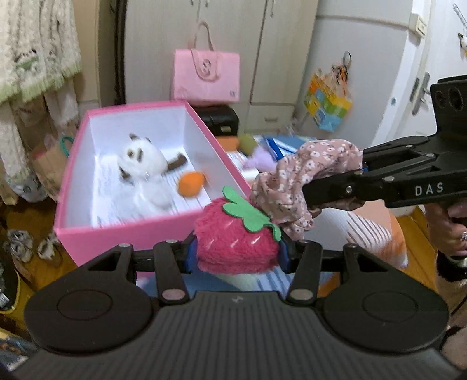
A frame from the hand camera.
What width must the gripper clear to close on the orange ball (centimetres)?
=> 3.8 centimeters
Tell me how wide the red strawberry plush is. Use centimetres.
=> 5.3 centimeters
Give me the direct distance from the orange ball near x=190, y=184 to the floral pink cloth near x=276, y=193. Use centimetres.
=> 22.9 centimeters
